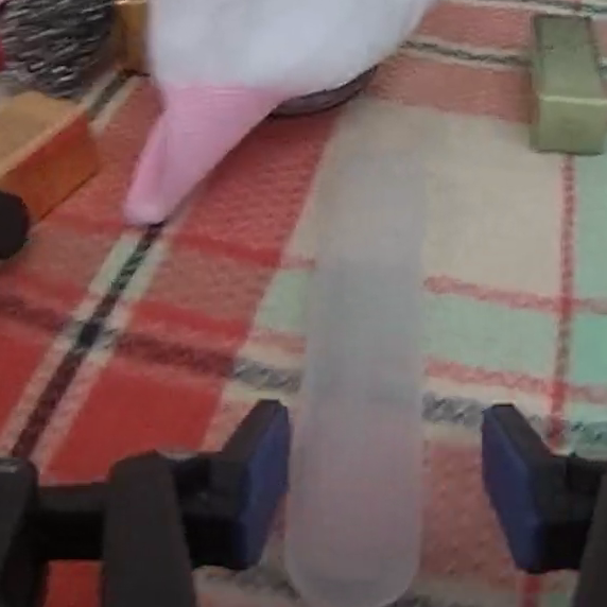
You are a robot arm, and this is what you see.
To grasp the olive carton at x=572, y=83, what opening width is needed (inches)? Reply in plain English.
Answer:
Looks like 1.0 inches.
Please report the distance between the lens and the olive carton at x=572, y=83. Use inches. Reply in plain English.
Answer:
About 9.9 inches from the camera.
